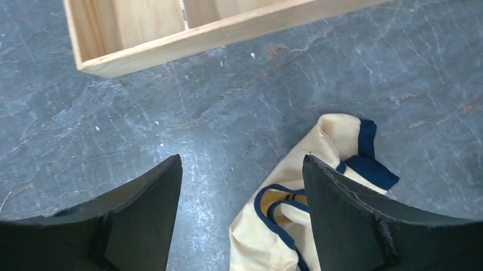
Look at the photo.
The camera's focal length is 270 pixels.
Along the gripper's pointing direction, the wooden tray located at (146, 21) lies ahead of the fingertips by 190 millimetres.
For the fingers to line up with the wooden tray, the hand should shift 103 millimetres to the left.
